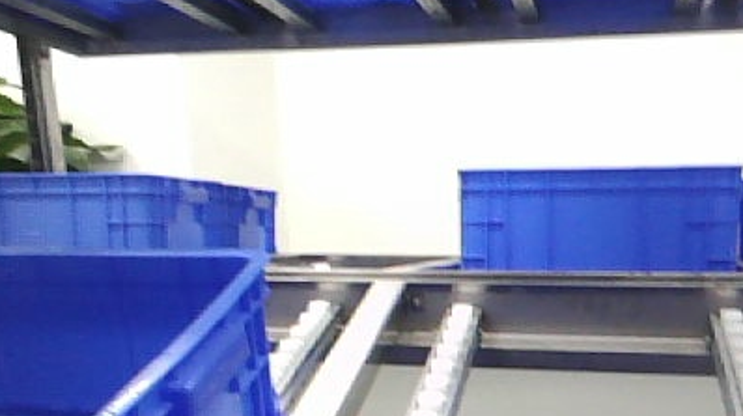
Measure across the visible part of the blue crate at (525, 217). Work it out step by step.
True span ≈ 42.4 cm
Opposite edges: (462, 219), (738, 219)
Span in the image = 738 - 462 = 276 px
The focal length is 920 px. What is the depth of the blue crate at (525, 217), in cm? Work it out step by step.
Depth = focal length * true span / span in the image = 920 * 42.4 / 276 = 141.3 cm
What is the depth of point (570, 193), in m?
1.450
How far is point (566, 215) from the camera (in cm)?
146.0
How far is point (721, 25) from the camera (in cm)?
193.3
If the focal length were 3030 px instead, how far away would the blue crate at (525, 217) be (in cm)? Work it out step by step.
Depth = focal length * true span / span in the image = 3030 * 42.4 / 276 = 465.5 cm
